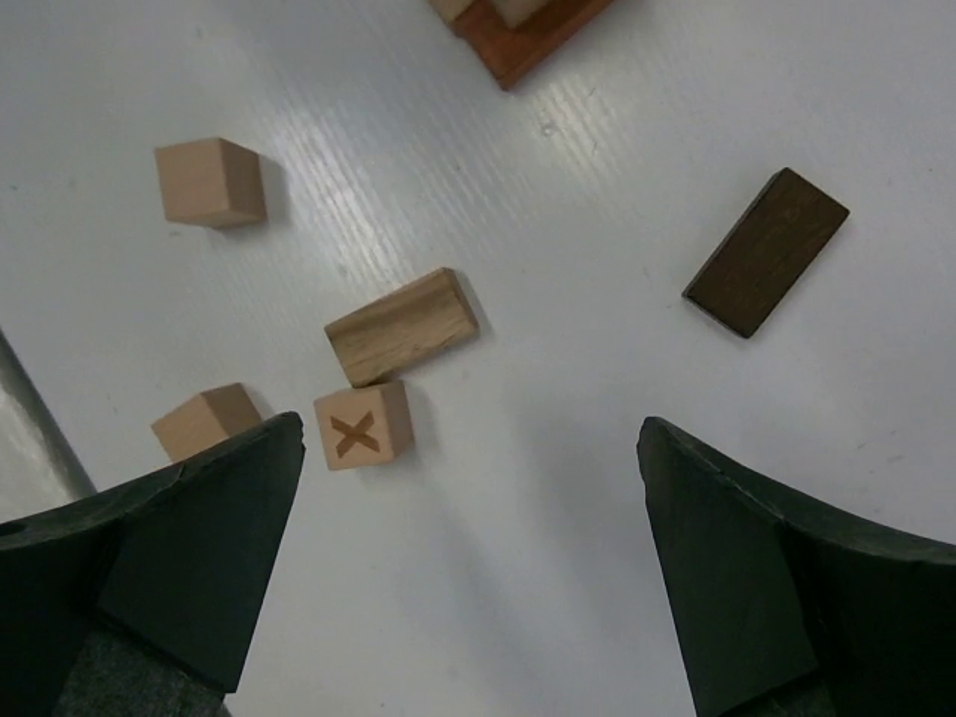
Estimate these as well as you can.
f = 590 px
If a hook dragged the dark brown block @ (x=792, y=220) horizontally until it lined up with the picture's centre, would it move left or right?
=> Left
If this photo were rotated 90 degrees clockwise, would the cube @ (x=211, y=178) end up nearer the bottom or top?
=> Top
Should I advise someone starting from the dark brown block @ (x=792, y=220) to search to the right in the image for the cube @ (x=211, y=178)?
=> No
